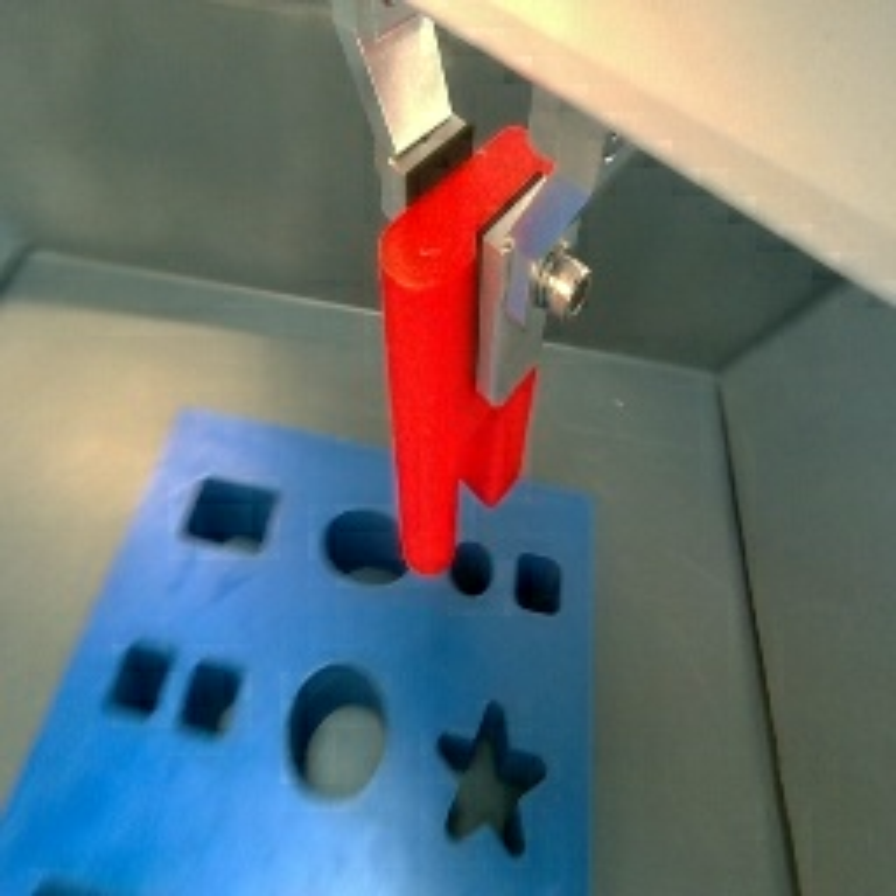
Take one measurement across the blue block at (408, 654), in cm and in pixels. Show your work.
True size ≈ 23.3 cm
Endpoints: (75, 654), (589, 654)
Apparent size = 589 − 75 = 514 px
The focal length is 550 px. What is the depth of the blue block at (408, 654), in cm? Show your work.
Depth = focal length × true size ÷ apparent size = 550 × 23.3 ÷ 514 = 24.9 cm
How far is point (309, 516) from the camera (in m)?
0.279
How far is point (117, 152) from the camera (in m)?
0.372
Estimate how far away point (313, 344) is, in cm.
39.9
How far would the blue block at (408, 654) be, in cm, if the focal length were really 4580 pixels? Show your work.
Depth = focal length × true size ÷ apparent size = 4580 × 23.3 ÷ 514 = 207.6 cm
